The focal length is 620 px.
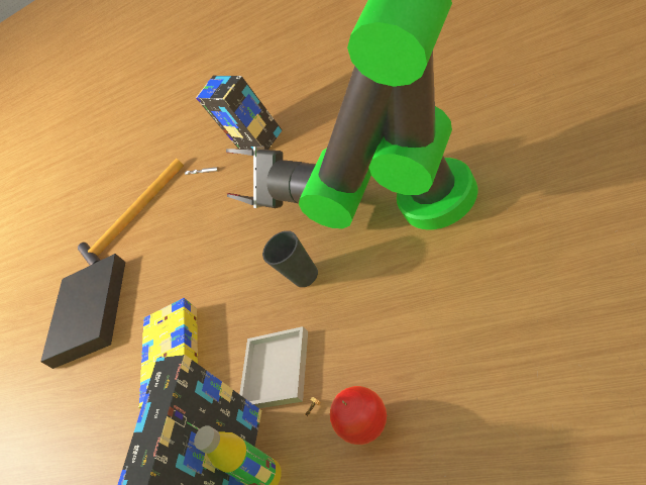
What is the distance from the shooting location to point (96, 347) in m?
1.189

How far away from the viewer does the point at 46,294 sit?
141.7 centimetres

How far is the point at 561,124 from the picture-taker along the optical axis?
0.969m

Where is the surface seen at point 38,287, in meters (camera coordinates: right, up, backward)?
(-0.690, -0.109, -1.454)

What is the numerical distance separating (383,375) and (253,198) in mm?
444

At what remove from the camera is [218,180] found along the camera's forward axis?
134.1 cm

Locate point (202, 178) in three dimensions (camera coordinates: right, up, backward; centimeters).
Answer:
(-27.3, 14.5, -137.8)

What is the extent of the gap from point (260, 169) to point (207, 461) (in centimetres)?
52.1

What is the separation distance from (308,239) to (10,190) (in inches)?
49.50

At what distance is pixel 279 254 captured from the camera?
1.022 meters

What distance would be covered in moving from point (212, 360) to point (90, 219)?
68.3 cm

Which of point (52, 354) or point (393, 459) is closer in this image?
point (393, 459)

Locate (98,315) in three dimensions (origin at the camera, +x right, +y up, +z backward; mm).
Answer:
(-449, -147, -1206)

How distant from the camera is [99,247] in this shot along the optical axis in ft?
4.555

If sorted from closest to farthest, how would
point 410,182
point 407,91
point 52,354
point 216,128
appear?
point 407,91 < point 410,182 < point 52,354 < point 216,128

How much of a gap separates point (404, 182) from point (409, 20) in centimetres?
27.8

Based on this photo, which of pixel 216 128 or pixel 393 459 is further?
pixel 216 128

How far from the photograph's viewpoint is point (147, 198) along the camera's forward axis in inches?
55.71

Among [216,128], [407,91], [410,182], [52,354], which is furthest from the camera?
[216,128]

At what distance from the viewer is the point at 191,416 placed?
78.3 centimetres

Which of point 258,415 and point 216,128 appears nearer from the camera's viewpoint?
point 258,415

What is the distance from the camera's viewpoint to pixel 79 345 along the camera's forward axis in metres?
1.181

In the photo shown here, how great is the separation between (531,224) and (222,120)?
27.06 inches
